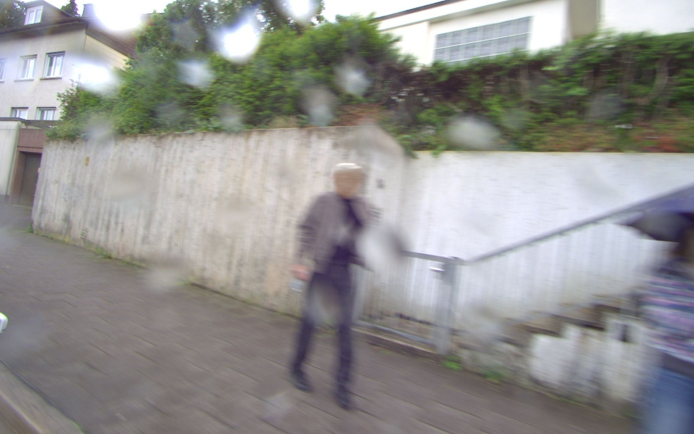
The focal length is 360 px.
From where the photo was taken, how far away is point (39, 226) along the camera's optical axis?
10397 mm

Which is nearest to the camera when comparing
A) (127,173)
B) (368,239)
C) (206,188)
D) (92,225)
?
(368,239)

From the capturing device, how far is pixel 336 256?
2977mm

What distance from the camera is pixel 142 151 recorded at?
7.85 metres

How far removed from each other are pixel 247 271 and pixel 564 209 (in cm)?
465

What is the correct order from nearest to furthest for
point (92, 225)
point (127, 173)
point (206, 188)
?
point (206, 188) → point (127, 173) → point (92, 225)

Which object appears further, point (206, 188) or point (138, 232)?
point (138, 232)

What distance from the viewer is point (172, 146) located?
7.26 meters

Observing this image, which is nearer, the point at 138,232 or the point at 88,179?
the point at 138,232

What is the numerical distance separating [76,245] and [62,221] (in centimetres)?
119

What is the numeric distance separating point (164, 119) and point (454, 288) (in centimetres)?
719

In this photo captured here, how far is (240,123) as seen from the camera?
6.72 metres

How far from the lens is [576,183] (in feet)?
15.5

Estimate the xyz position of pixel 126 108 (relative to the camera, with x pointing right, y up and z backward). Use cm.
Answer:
(-576, 273, -964)

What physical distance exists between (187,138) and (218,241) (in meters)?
2.19

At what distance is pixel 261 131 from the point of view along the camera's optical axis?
6039mm

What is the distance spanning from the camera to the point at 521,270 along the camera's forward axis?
4.88m

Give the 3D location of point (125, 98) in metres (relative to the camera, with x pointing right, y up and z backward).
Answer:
(-5.90, 3.03, -9.80)

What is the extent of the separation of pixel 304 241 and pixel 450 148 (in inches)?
148

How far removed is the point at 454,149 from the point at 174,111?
6.12 metres

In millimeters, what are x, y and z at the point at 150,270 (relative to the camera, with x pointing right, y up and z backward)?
(-3865, -1022, -7175)

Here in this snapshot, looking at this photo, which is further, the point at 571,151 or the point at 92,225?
the point at 92,225

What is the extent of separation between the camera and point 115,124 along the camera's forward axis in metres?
8.53
